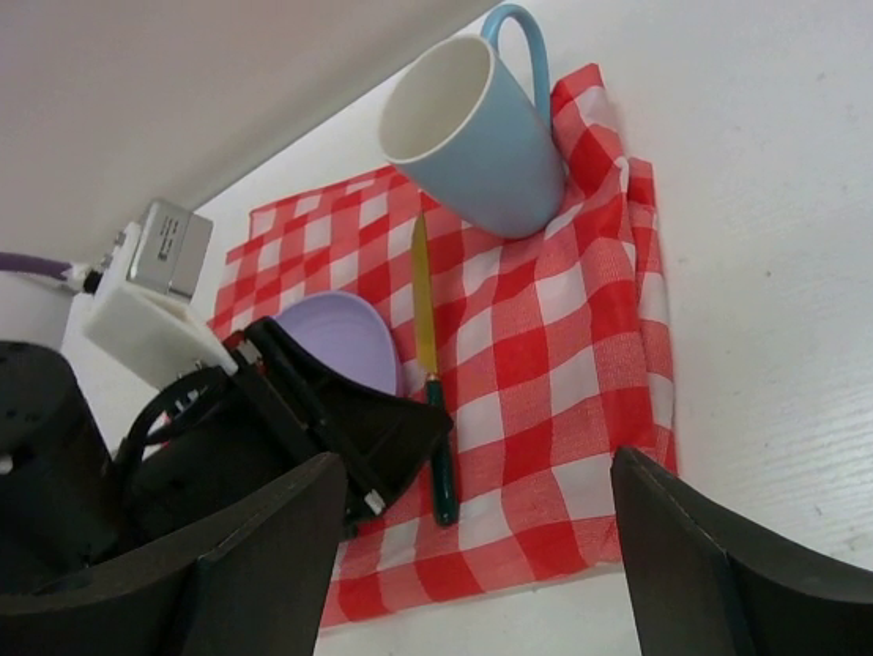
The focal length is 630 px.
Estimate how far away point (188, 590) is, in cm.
7.6
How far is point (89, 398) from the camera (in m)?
0.694
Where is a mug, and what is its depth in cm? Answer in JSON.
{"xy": [459, 130], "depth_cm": 31.0}
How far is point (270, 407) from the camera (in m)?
0.246
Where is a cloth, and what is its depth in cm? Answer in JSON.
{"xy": [553, 346], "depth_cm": 33.7}
